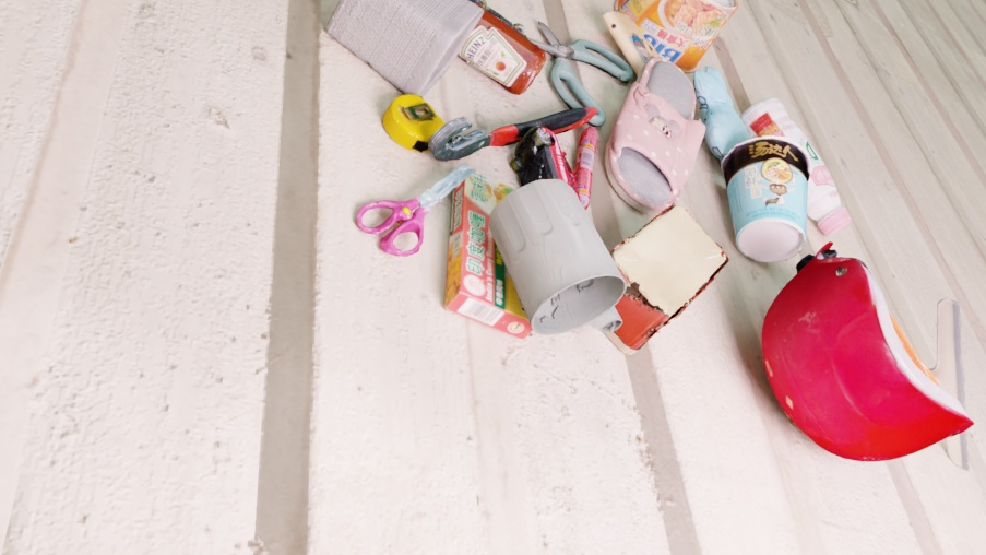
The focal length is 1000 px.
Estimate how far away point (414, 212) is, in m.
0.847
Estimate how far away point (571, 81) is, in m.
1.196
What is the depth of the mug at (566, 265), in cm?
84.3
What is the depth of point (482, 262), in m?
0.862
